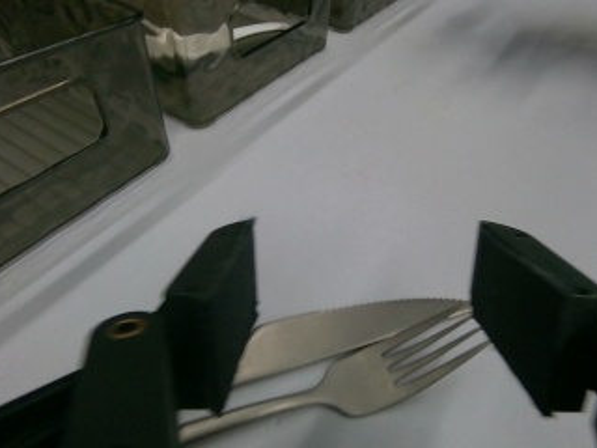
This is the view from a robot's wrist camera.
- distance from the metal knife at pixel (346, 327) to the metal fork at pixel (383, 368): 1 inch
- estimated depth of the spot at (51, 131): 10 inches
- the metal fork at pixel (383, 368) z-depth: 6 inches
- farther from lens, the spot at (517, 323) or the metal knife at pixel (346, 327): the metal knife at pixel (346, 327)
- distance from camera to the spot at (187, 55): 9 inches
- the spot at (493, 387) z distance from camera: 6 inches
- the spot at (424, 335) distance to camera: 7 inches
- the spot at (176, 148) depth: 10 inches
